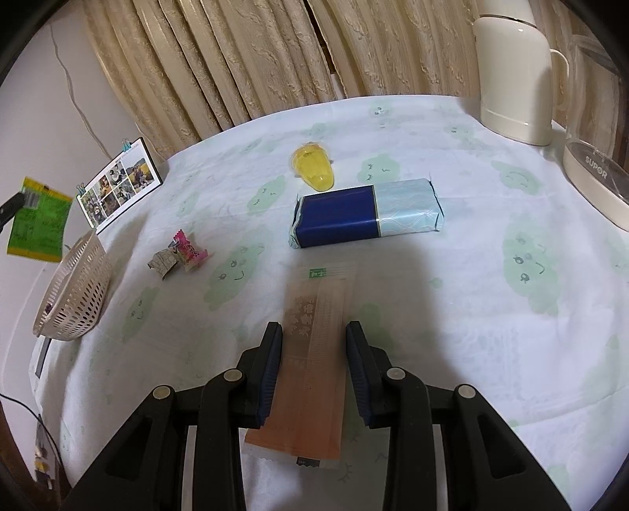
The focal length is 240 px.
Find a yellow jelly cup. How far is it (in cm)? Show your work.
Pixel: (315, 167)
Edges: (296, 177), (330, 160)
Apparent size = sqrt((330 - 296)^2 + (177 - 160)^2) = 38 px
True size: about 3.8 cm
Depth = focal length * true size / apparent size = 240 * 3.8 / 38 = 24.0 cm
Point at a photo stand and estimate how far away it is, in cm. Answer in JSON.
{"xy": [118, 184], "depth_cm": 45.2}
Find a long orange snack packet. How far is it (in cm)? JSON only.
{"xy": [310, 361], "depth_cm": 11.4}
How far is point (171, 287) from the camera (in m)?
0.205
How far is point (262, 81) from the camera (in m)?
0.719
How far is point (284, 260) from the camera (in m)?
0.182
